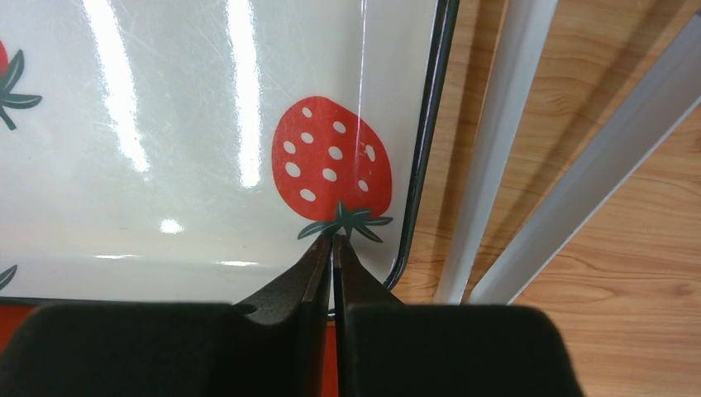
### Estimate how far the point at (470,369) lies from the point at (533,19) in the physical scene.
approx. 10.0 centimeters

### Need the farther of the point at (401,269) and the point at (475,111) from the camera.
the point at (401,269)

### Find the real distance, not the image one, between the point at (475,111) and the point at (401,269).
approx. 7.3 centimeters

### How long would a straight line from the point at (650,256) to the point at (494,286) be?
approx. 6.8 centimeters

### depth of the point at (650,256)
approx. 15.4 centimeters

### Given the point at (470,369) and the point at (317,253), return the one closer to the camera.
the point at (470,369)

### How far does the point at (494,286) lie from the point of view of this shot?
approx. 16.1 centimeters

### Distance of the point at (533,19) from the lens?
approx. 9.7 centimeters

